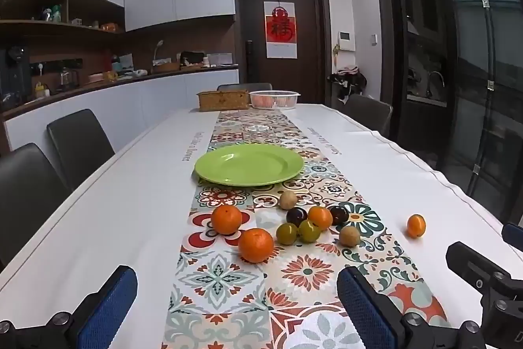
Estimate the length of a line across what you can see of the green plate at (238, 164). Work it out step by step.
True size ≈ 21.9 cm
Edge pixels: (195, 165), (303, 165)
Apparent size = 303 − 195 = 108 px
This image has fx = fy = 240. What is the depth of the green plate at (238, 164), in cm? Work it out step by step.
Depth = focal length × true size ÷ apparent size = 240 × 21.9 ÷ 108 = 48.7 cm
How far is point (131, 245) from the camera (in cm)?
30.8
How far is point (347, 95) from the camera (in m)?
2.04
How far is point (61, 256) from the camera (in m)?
0.29
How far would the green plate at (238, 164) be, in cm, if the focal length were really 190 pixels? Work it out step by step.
Depth = focal length × true size ÷ apparent size = 190 × 21.9 ÷ 108 = 38.5 cm
